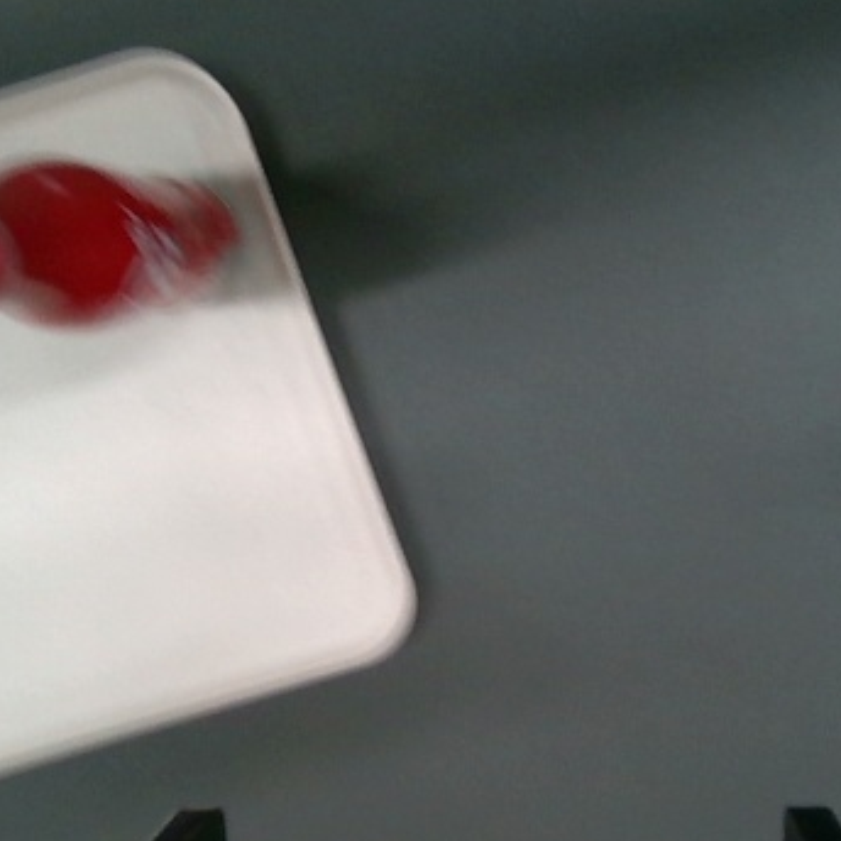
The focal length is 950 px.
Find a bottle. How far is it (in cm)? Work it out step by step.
Location: (79, 243)
Endpoints: (37, 162), (37, 316)
Apparent size = 316 - 162 = 154 px
Physical size ~ 4.4 cm
Distance from the camera = focal length * physical size / apparent size = 950 * 4.4 / 154 = 27.1 cm
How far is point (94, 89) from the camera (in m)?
0.366
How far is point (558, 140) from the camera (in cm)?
38.3
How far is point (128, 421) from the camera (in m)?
0.401
